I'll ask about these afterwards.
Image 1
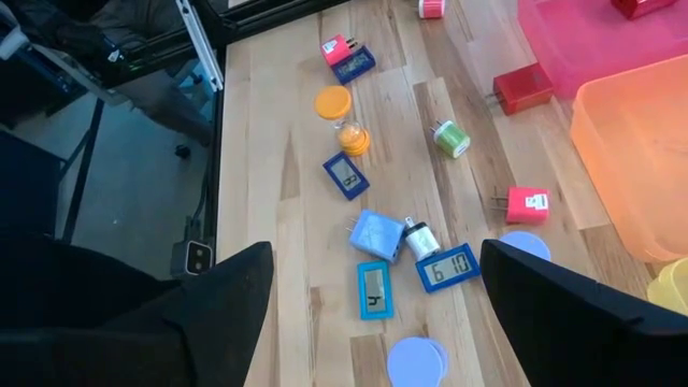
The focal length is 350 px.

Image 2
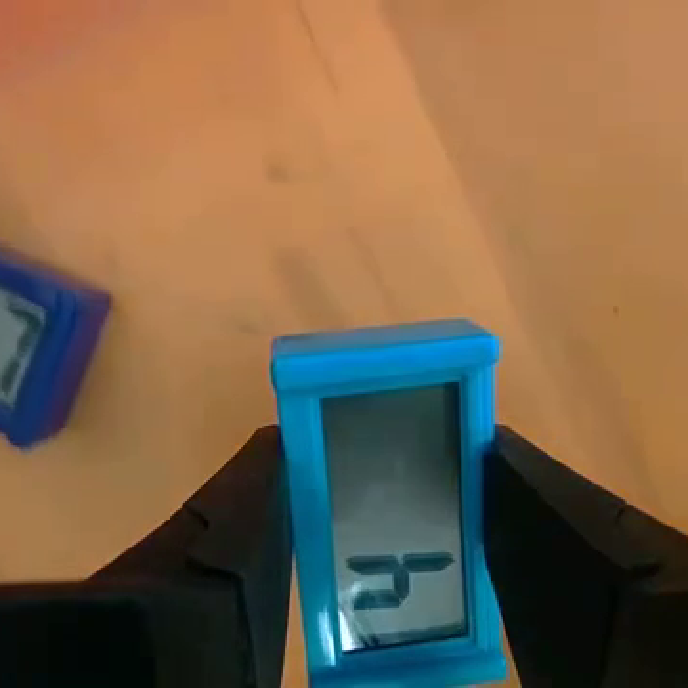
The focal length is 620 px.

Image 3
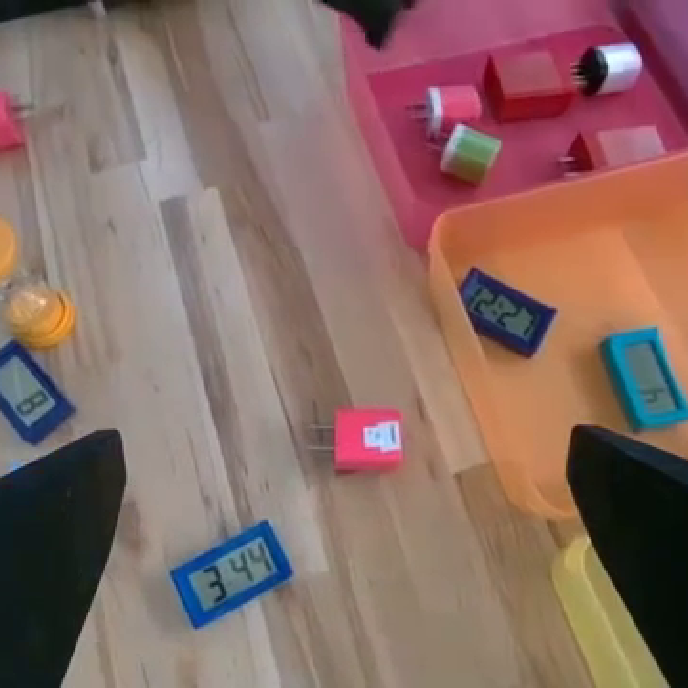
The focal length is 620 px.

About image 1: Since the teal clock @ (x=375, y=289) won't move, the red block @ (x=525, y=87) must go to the left in the image to meet it.
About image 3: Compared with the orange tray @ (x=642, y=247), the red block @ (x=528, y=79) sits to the left in the photo.
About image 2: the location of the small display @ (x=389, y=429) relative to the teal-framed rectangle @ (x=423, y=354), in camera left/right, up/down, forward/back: 0.5 centimetres to the left, 1.2 centimetres down and 0.5 centimetres forward
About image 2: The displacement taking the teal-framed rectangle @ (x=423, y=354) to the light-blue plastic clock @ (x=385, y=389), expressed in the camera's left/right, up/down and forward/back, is 0.6 centimetres to the left, 0.5 centimetres down and 0.1 centimetres forward.
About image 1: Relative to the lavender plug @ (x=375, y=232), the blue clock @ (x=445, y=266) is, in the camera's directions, 7.5 centimetres to the right, 3.5 centimetres down and 2.3 centimetres back.
